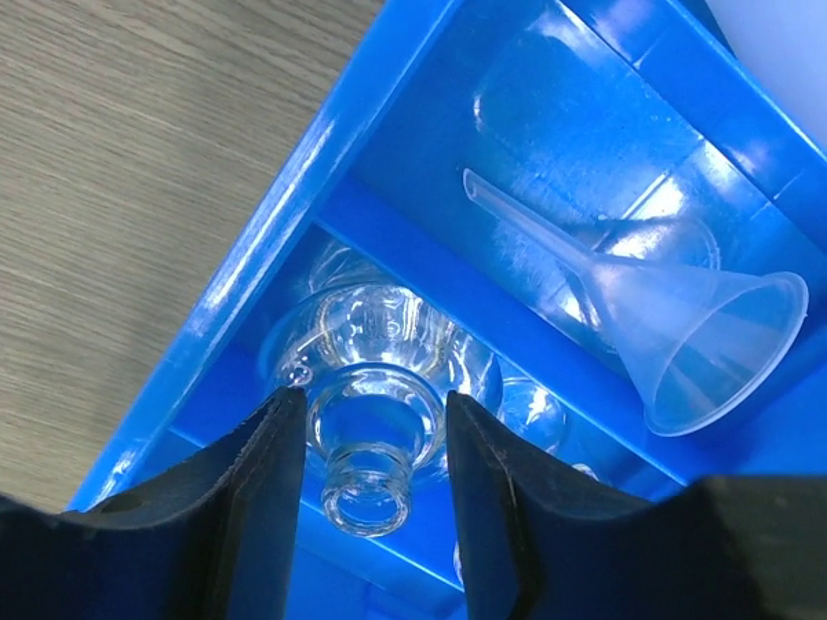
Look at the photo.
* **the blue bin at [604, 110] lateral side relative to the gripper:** right
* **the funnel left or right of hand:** right
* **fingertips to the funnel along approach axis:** 1.0in
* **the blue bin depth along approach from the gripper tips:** 3.3in
